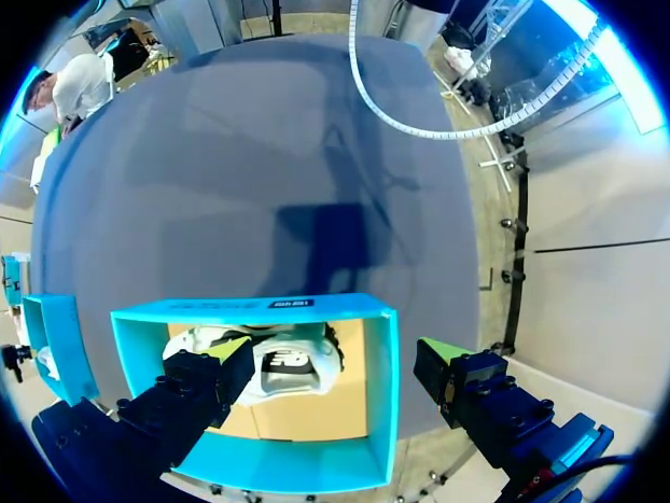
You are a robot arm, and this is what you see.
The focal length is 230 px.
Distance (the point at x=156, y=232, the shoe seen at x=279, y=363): 32.8 cm
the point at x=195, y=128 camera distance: 35.2 cm
